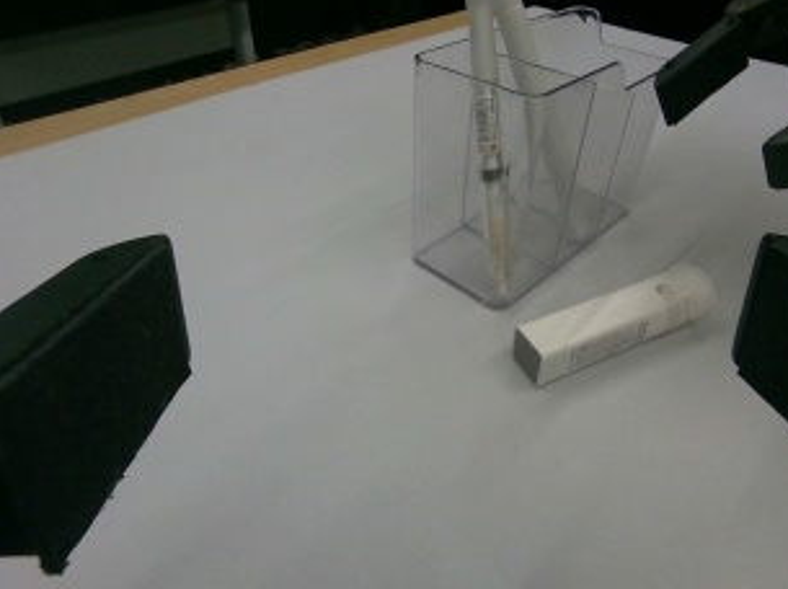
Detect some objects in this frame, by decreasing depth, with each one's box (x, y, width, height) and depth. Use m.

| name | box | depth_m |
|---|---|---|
| clear plastic pen holder | [413, 8, 248, 299] | 0.224 |
| small white box | [514, 264, 199, 121] | 0.217 |

